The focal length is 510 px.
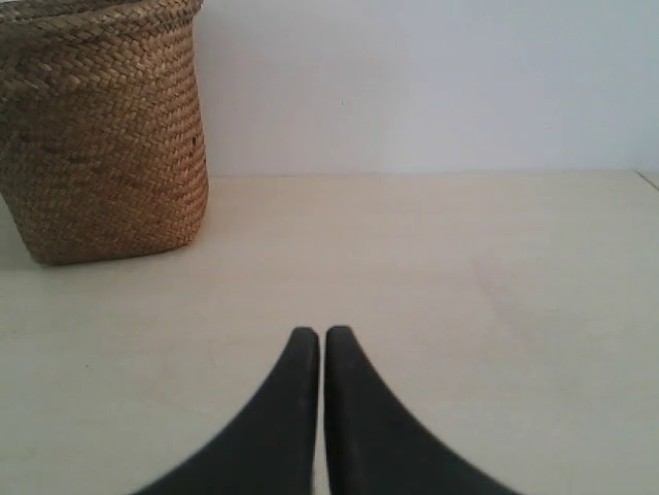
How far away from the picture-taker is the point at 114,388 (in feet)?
1.22

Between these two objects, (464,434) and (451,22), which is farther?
(451,22)

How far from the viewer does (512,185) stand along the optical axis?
0.64 meters

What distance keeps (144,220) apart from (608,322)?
16.34 inches

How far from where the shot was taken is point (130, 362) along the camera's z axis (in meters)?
0.39

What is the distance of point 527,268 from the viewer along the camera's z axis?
18.86 inches

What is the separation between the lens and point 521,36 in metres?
0.58

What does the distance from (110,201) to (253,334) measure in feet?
0.60

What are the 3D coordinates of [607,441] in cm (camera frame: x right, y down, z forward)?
(17.2, 13.4, 31.6)

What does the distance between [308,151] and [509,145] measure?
258mm

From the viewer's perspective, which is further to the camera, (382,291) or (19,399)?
(382,291)

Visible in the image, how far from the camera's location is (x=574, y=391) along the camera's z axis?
352 mm

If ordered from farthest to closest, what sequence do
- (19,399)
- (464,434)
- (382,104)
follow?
(382,104) > (19,399) > (464,434)

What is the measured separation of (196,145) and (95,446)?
29.1cm

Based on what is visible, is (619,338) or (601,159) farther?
(601,159)

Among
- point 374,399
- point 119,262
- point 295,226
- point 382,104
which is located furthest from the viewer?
point 382,104

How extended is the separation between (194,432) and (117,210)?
0.752ft

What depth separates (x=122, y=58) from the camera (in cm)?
41.3

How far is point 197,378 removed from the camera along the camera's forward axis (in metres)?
0.38

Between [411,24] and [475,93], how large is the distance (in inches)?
4.52

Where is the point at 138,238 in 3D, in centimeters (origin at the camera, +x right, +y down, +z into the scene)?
(-18.4, 1.4, 49.5)

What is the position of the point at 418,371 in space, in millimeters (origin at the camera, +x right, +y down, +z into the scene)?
(66, 107, 372)

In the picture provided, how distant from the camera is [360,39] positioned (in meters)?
0.59
